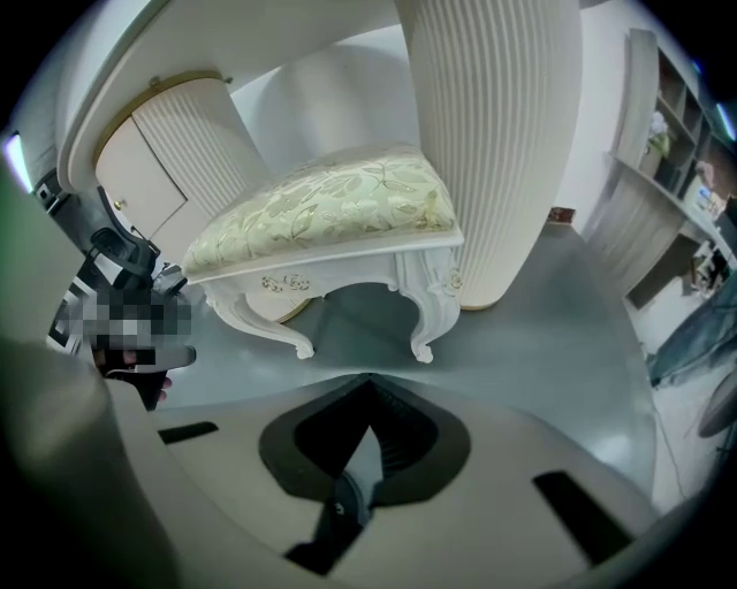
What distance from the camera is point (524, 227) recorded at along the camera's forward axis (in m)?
0.24

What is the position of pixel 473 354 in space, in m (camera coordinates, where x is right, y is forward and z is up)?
(0.282, 0.413, -0.171)

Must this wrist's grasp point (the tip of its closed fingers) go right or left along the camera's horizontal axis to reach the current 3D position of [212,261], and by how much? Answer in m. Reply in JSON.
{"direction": "left", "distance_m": 0.190}

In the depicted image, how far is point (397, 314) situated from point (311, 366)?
31.1 centimetres

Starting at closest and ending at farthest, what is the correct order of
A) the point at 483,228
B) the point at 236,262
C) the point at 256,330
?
the point at 236,262, the point at 483,228, the point at 256,330

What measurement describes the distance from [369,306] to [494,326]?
1.285 ft

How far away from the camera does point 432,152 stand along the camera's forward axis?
0.804 ft

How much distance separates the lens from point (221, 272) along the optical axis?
176mm

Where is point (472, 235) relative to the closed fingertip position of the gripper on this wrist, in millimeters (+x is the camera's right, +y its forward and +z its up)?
(204, 188, 161)

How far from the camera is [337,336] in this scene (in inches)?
20.90

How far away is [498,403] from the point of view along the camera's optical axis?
0.33 meters

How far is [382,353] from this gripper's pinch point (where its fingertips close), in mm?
391

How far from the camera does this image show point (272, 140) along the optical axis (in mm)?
504

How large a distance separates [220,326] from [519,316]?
1.15m

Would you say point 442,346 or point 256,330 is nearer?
point 256,330

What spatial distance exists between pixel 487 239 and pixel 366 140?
1.829ft

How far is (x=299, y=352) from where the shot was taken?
0.48m

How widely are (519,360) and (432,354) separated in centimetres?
25.2

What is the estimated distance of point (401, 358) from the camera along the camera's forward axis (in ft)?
1.50

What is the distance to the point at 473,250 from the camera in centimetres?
31.8

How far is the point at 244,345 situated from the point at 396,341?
0.56 m

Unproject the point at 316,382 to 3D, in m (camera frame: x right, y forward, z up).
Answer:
(-0.157, 0.466, -0.268)

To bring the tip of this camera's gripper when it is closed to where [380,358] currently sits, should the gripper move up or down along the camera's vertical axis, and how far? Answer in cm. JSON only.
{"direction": "down", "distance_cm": 13.5}

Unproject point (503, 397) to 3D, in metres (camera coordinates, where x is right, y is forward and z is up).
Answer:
(0.339, 0.334, -0.268)

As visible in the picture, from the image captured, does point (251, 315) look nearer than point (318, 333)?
Yes

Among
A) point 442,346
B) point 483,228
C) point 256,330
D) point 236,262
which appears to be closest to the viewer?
point 236,262

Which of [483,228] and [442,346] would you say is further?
[442,346]
